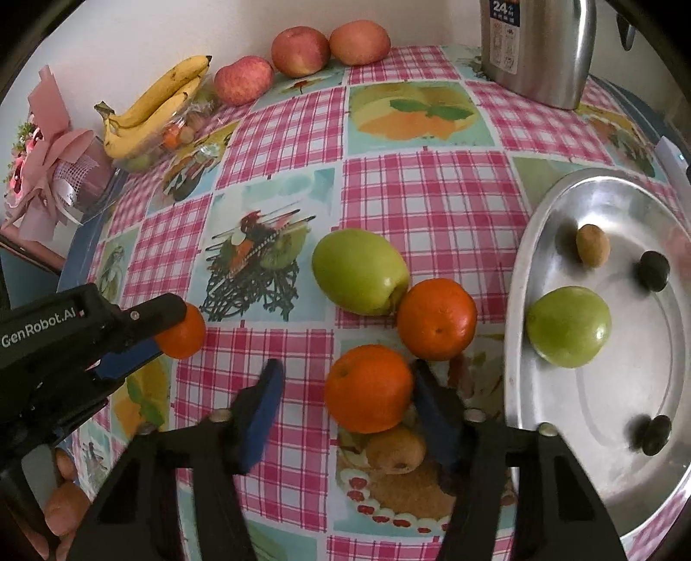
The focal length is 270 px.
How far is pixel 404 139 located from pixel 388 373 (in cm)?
16.9

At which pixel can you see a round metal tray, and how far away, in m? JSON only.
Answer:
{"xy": [531, 242], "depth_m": 0.097}

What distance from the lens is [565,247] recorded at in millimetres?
115

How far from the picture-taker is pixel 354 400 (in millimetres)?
95

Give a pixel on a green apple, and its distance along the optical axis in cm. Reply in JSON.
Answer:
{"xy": [359, 271], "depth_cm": 11.4}

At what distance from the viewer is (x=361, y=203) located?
16.4cm

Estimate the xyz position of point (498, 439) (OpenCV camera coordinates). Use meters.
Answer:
(0.045, 0.041, 0.059)

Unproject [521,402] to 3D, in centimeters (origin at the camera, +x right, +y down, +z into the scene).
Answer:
(7.4, 4.4, 8.6)

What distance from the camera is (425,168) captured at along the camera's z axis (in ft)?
0.53

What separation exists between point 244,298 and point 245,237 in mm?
48

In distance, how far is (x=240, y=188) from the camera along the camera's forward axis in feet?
0.67

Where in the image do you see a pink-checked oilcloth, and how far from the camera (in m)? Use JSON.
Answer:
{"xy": [432, 207], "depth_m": 0.150}

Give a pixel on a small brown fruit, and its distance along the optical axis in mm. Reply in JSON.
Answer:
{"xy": [395, 449], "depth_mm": 99}

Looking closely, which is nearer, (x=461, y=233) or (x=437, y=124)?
(x=461, y=233)

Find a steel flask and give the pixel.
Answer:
[536, 48]

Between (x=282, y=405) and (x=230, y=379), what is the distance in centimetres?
4.1

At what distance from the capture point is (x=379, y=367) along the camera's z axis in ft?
0.32

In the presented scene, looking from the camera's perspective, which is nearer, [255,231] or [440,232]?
[440,232]

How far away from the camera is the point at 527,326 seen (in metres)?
0.10

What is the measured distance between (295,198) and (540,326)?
0.17 metres

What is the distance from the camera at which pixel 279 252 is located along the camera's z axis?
170 millimetres

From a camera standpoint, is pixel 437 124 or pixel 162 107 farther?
pixel 162 107
